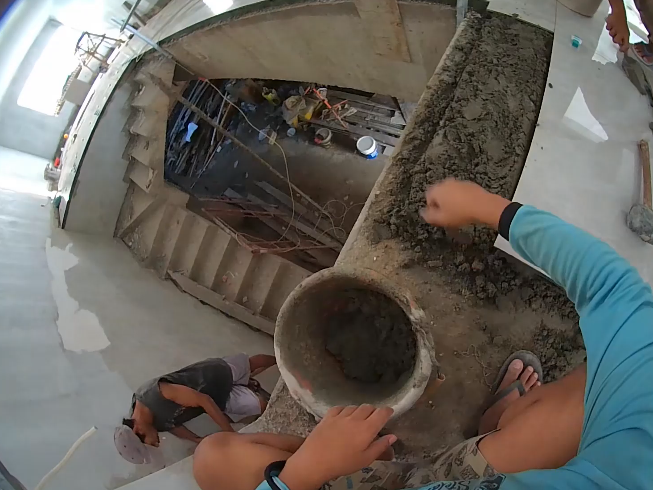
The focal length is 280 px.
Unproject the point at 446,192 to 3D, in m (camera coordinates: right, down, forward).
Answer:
(0.189, -0.087, 0.404)

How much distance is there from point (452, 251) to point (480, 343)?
21.6cm

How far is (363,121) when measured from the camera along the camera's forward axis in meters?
3.980

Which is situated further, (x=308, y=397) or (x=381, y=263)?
(x=381, y=263)

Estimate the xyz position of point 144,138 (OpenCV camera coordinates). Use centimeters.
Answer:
(-197.5, -117.4, 232.2)

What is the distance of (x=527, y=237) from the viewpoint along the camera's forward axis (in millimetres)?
284

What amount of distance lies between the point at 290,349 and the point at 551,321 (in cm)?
57.5

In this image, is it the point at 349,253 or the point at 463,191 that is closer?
the point at 463,191

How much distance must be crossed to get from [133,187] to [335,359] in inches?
124.81

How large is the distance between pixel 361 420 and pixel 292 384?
198 millimetres

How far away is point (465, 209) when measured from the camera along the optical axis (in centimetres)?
37.1

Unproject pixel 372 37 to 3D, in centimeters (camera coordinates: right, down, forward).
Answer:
(18.4, -97.1, 99.2)

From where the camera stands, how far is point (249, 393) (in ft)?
4.350

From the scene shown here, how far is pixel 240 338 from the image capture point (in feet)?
8.132

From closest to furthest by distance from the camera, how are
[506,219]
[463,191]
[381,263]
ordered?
[506,219] < [463,191] < [381,263]

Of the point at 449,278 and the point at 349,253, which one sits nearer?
the point at 449,278

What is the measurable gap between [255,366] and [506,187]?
65.98 inches

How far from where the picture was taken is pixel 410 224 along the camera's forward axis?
1.960ft

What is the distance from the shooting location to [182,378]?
1173 millimetres

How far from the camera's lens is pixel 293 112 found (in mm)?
4150

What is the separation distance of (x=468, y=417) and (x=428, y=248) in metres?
0.417

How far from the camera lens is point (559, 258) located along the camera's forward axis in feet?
0.796

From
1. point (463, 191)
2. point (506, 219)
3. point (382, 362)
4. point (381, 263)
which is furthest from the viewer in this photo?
point (381, 263)
